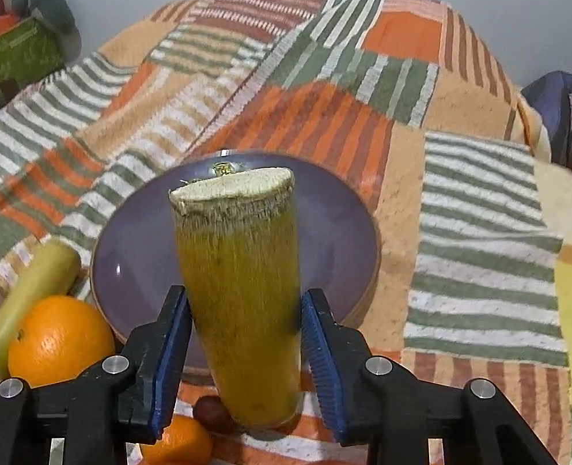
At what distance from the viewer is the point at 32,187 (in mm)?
284

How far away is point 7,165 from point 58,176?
0.090 metres

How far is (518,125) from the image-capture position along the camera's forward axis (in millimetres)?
403

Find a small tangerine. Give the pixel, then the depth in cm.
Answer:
[179, 441], 13.5 cm

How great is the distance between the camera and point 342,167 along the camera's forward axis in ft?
0.980

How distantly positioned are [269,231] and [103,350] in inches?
4.81

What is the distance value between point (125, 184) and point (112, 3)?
1.395 m

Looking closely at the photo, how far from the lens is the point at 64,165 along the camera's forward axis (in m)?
0.307

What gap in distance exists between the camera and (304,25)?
0.458 m

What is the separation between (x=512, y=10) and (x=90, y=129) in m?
1.473

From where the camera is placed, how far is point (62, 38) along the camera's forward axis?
4.085 feet

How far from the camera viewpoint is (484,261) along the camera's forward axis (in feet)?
0.732

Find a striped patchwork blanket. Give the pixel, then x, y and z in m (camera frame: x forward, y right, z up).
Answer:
(484, 199), at (0.272, 0.172, 0.025)

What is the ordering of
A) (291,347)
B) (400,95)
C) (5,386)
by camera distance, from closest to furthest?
1. (5,386)
2. (291,347)
3. (400,95)

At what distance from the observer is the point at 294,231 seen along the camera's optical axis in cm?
10.1

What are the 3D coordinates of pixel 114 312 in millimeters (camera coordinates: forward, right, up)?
(193, -102, -50)

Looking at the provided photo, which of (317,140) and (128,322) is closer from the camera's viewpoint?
(128,322)

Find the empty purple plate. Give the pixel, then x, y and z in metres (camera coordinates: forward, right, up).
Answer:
(139,263), at (0.231, -0.101, -0.022)

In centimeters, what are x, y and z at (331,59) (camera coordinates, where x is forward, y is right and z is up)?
(43.0, 6.5, 22.7)

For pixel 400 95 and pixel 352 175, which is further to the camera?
pixel 400 95
